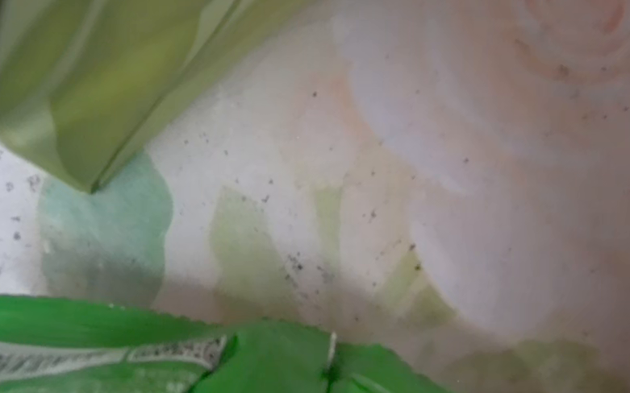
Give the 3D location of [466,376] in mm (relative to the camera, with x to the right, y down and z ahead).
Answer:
(38, 43, 134)

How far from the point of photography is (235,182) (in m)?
0.130

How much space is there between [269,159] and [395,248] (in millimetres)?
37

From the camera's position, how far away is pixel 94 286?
121 mm

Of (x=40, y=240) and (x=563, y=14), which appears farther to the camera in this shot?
(x=563, y=14)

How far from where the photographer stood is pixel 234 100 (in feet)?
0.436

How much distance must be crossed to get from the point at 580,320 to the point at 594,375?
0.014 metres

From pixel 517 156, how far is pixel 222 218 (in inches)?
2.97

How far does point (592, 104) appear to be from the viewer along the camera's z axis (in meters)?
0.150

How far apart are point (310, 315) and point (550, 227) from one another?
0.065 metres

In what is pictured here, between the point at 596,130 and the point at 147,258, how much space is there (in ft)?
0.383

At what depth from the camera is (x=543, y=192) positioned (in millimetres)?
145

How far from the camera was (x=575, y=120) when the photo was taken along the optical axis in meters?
0.149

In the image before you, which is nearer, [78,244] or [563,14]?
[78,244]

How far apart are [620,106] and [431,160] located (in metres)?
0.052

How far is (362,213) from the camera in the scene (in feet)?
0.443

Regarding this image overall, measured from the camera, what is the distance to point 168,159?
12.8 centimetres

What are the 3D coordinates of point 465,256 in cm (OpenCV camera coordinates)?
(3.7, 1.5, 13.9)

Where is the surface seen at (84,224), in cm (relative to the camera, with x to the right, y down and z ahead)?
(-5.4, 0.7, 12.2)

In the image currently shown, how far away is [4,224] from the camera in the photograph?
119mm

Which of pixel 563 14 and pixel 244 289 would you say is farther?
pixel 563 14
